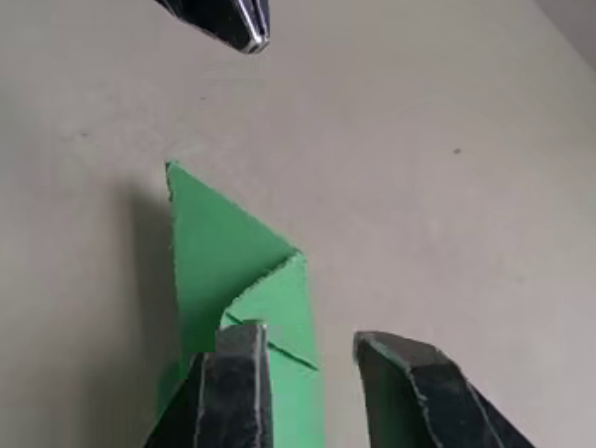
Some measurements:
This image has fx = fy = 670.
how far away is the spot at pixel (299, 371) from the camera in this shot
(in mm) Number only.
156
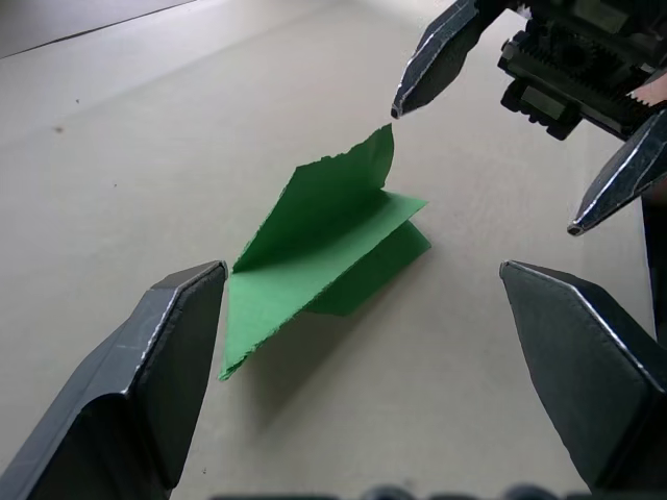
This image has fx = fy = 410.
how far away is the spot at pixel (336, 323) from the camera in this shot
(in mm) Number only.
180
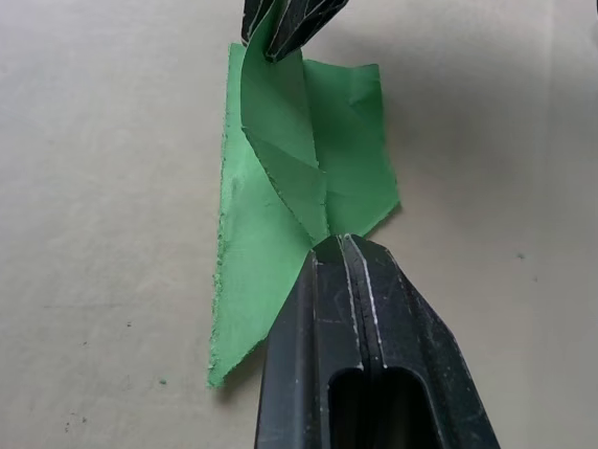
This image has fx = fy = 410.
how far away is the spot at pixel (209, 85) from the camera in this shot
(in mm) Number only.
173
